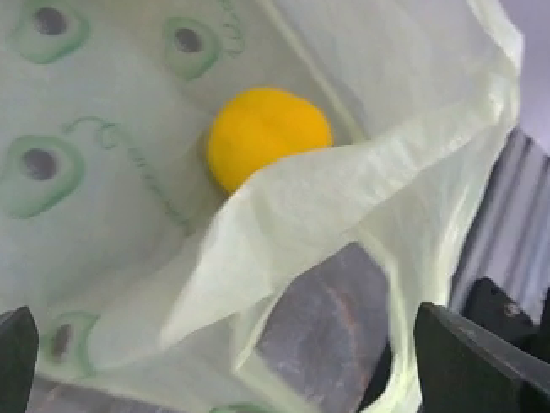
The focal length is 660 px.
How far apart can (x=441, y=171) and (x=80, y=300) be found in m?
0.216

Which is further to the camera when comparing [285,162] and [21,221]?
[21,221]

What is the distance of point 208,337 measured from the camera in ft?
1.017

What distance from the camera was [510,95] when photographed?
0.232 m

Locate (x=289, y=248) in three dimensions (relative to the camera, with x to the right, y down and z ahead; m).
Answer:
(0.006, 0.019, 0.295)

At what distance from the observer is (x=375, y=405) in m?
0.260

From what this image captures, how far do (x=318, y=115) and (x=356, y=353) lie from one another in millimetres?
166

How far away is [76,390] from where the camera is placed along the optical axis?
1.127 ft

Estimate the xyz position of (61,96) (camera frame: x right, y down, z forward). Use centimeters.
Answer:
(-13.6, -7.0, 41.7)

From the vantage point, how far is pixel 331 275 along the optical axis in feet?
1.566

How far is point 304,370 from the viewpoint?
1.415 ft

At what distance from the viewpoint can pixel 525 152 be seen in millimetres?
688

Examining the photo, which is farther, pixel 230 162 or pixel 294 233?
pixel 230 162

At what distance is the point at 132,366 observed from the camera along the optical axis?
1.021ft

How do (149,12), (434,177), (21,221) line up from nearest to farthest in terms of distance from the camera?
(434,177), (21,221), (149,12)

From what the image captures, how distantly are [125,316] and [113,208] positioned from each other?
0.103m

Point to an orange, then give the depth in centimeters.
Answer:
(269, 139), 42.3 centimeters

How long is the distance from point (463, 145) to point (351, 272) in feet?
0.843
